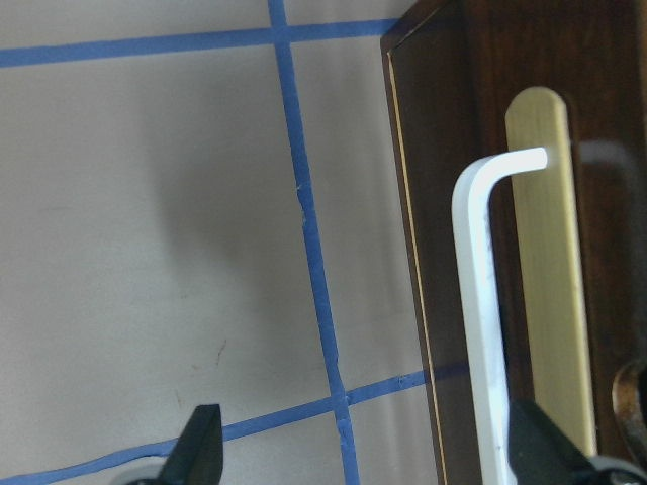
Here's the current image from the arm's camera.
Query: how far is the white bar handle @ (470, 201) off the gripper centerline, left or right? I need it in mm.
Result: Centering the tool tip on the white bar handle @ (470, 201) calls for a sideways translation of 35 millimetres right.
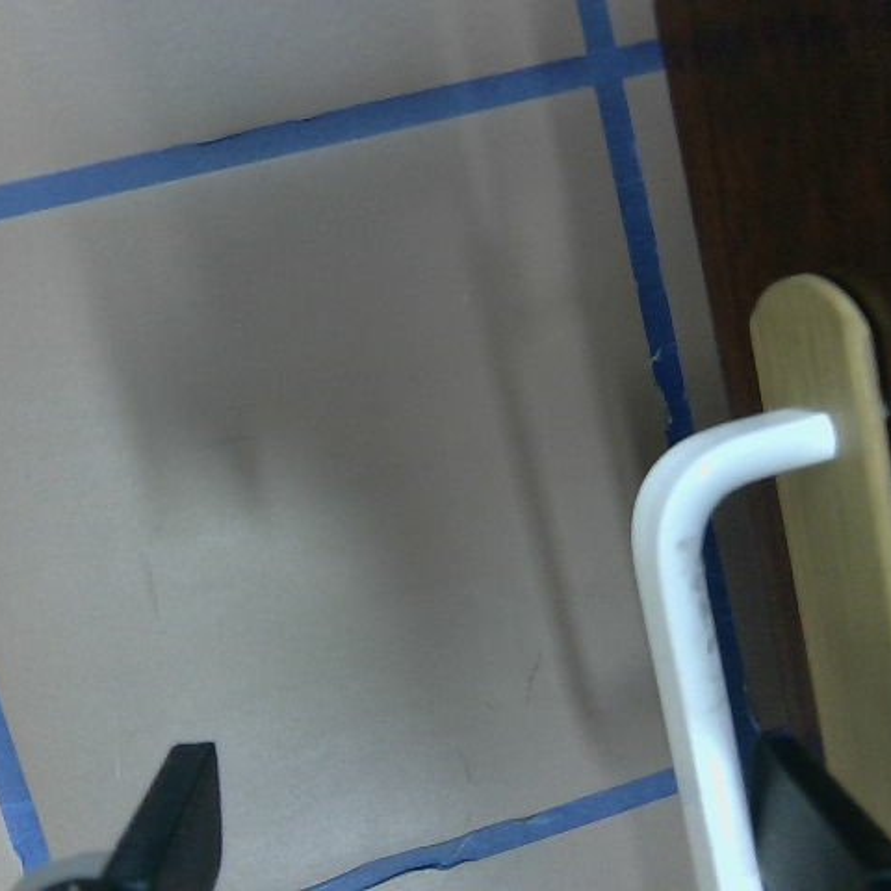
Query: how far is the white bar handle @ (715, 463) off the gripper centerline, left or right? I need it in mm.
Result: Centering the tool tip on the white bar handle @ (715, 463) calls for a sideways translation of 46 millimetres right.
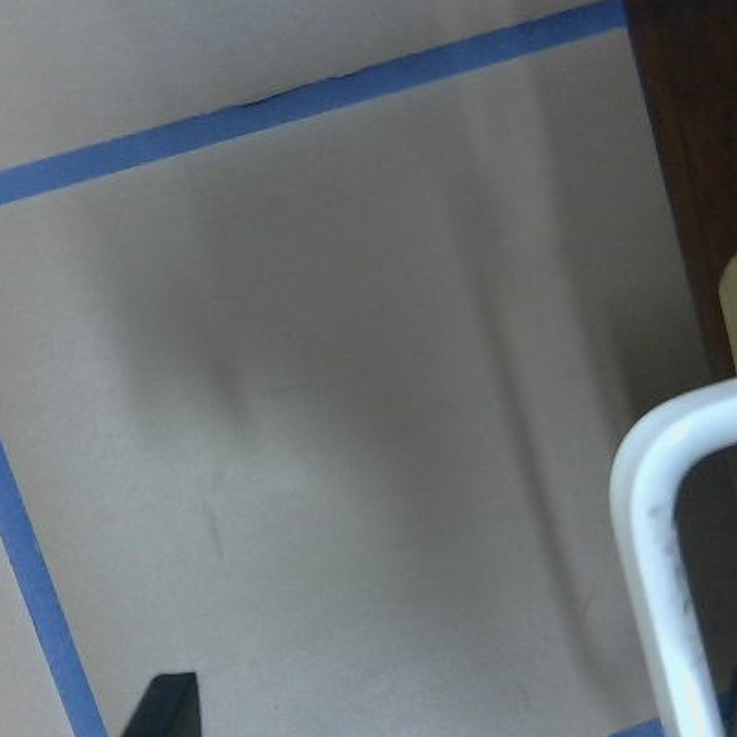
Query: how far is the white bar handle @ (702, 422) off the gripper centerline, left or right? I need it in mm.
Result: Centering the tool tip on the white bar handle @ (702, 422) calls for a sideways translation of 47 millimetres right.
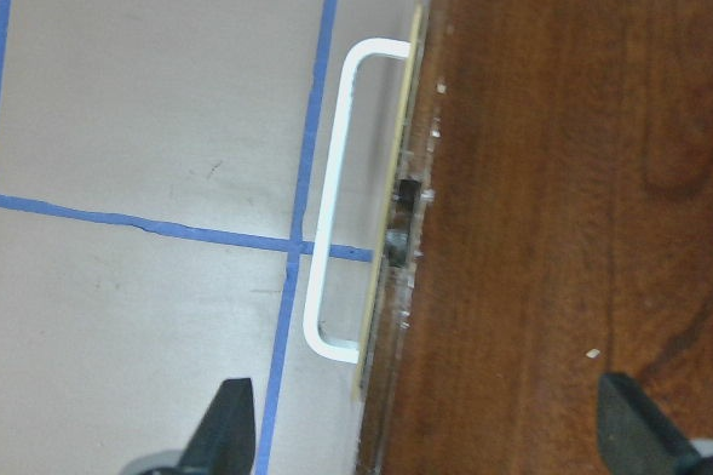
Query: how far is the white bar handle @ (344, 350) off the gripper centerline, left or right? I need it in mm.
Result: Centering the tool tip on the white bar handle @ (344, 350) calls for a sideways translation of 31 millimetres left.
